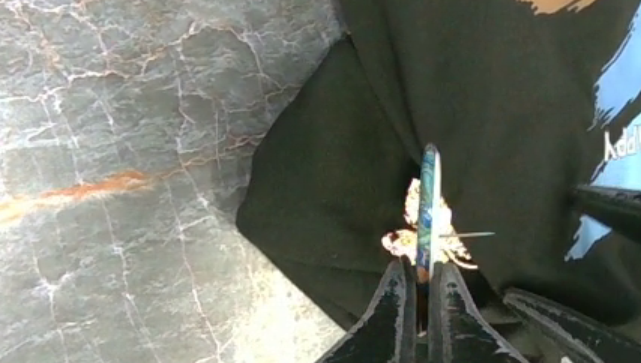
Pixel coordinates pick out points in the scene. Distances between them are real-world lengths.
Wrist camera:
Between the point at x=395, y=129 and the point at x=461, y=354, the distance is 13.1 centimetres.
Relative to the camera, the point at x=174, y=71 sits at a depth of 20.7 centimetres.
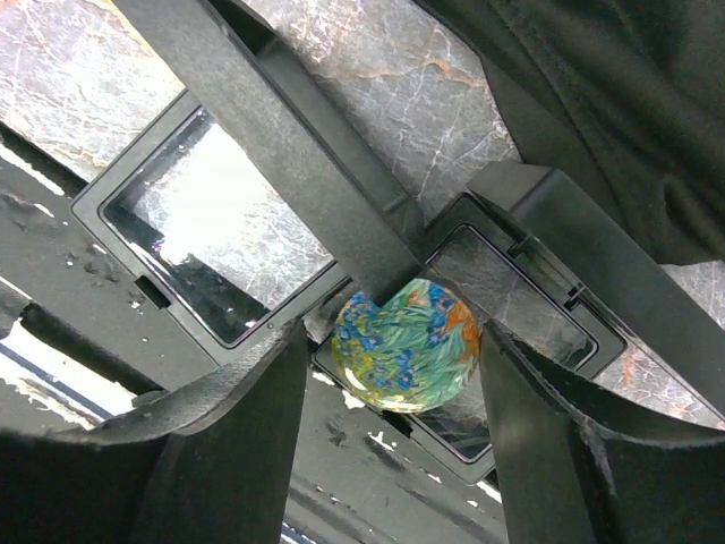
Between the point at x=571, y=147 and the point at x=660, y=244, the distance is 3.6 centimetres.
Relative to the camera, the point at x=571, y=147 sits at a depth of 12.8 centimetres.
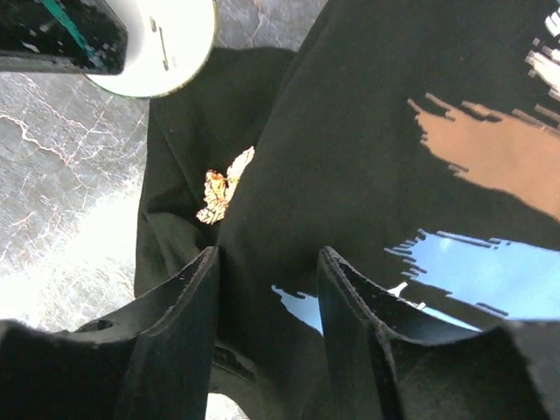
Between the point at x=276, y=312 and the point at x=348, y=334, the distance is 8.5 centimetres.
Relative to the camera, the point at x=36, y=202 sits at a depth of 18.9 centimetres.
